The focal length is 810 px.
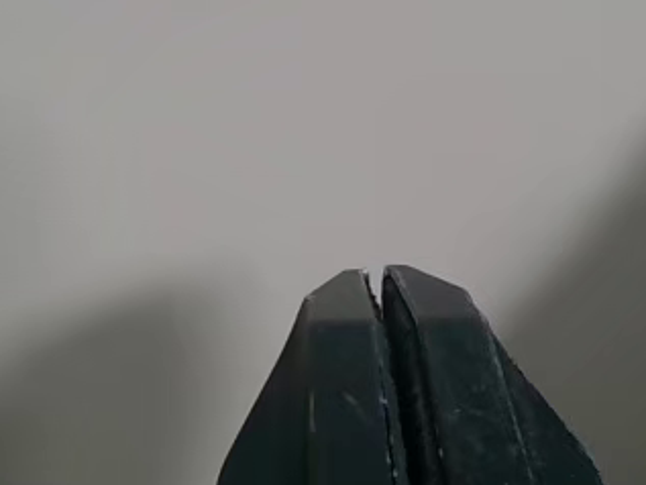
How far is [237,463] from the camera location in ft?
0.219

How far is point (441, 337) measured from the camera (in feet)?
0.244

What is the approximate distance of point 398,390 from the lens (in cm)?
7.3

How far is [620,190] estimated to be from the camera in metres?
0.164

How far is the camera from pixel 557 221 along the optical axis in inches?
6.25

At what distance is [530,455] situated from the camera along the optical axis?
0.214 ft

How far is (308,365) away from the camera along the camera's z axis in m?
0.071

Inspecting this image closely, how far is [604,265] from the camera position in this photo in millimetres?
154
